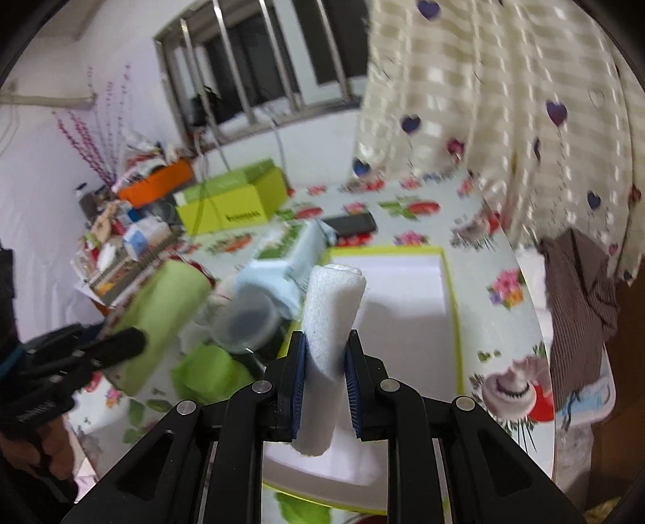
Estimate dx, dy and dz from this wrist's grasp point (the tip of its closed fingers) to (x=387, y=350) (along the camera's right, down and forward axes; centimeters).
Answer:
(6.3, 3.8, 9.9)

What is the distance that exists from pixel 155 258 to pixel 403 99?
706 mm

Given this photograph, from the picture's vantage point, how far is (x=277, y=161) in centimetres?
63.1

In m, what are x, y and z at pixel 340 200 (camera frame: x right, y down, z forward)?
(0.042, -0.167, 0.549)

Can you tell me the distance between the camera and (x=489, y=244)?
28.3cm

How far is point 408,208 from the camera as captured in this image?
45.3 cm

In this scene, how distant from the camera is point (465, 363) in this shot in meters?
0.20

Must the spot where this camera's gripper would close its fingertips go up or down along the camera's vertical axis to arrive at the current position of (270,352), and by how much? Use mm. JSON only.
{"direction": "down", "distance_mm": 37}

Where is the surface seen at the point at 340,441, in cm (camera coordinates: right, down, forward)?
(1.5, 13.6, 16.8)

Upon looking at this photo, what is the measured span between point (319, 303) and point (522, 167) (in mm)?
541

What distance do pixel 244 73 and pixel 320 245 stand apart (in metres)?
0.60

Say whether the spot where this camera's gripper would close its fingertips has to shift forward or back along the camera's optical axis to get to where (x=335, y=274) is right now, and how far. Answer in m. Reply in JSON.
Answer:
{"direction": "back", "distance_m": 0.023}

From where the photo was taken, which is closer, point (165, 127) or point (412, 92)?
point (412, 92)

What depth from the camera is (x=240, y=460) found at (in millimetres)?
47

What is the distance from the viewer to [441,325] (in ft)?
0.76

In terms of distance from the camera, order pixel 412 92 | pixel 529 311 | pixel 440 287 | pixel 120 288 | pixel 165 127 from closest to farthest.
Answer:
pixel 529 311, pixel 440 287, pixel 412 92, pixel 120 288, pixel 165 127

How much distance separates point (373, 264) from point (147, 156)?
810 mm

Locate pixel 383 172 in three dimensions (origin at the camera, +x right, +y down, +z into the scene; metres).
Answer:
(0.148, -0.243, 0.547)

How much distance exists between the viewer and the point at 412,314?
25.5 centimetres

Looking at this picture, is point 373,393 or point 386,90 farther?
point 386,90

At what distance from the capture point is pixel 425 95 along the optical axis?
1.170ft

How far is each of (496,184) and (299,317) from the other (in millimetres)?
549

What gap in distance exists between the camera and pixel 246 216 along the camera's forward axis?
1.778 feet

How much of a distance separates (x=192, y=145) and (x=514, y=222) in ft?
3.15

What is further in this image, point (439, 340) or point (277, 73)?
point (277, 73)

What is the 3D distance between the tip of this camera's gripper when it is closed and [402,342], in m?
0.13

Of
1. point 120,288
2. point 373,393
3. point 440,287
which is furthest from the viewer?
point 120,288
